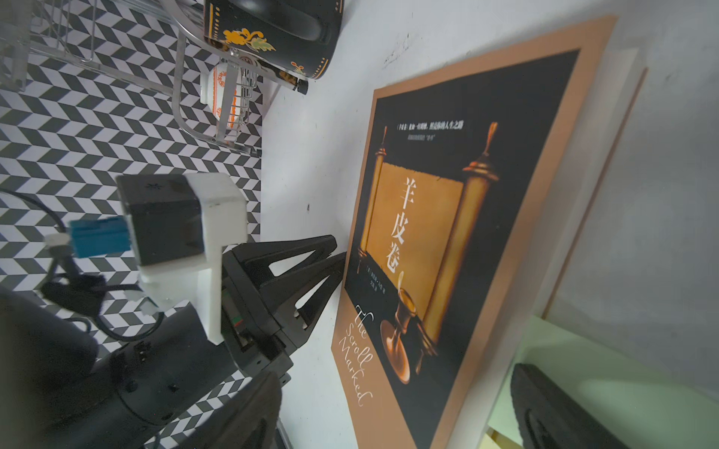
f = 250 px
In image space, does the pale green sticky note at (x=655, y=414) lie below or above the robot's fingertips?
Below.

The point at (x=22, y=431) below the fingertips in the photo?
Yes.

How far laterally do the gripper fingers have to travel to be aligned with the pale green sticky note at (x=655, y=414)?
8.4 cm right.

